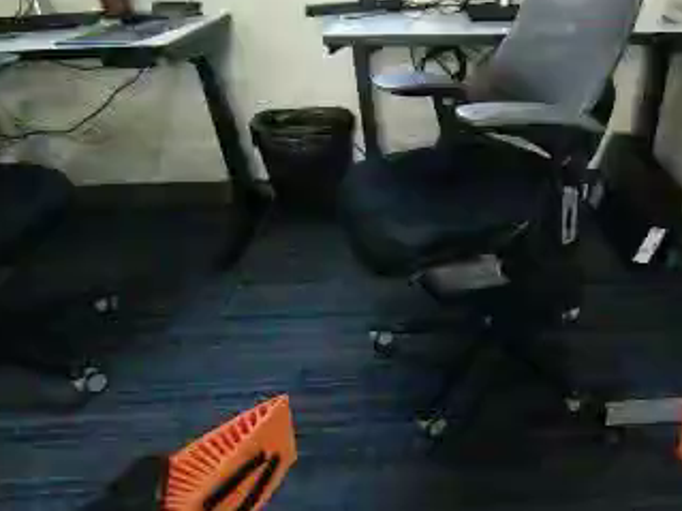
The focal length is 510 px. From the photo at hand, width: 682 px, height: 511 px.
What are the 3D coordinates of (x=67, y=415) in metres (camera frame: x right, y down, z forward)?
(-0.675, 0.415, 1.493)

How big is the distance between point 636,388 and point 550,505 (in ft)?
1.449

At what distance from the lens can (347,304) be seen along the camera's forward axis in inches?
67.53

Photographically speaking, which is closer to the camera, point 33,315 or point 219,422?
point 219,422

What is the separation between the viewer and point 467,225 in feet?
3.212

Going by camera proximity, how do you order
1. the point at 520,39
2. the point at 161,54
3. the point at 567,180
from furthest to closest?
the point at 161,54
the point at 520,39
the point at 567,180

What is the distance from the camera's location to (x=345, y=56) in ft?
6.858

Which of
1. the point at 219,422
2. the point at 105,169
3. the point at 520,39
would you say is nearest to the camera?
the point at 520,39

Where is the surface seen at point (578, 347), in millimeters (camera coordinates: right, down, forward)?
(679, 265, 1357)

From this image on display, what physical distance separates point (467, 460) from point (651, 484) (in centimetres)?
42.0

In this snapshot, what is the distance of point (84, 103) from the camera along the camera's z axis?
239.0cm

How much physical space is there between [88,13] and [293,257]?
1.105 m

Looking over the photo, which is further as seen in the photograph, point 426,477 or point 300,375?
point 300,375

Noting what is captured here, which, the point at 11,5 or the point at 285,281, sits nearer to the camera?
the point at 285,281

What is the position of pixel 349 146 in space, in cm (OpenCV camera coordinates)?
(4.6, -44.9, 220.0)

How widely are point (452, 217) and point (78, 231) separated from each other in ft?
6.133

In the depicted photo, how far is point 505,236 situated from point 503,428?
522 millimetres

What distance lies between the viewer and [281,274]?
192.8cm

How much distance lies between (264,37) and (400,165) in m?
1.150

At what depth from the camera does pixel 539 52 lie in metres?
0.999

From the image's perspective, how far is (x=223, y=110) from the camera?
6.970 feet

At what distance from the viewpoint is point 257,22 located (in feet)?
6.854

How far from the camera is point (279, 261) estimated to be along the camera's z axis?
2005 mm
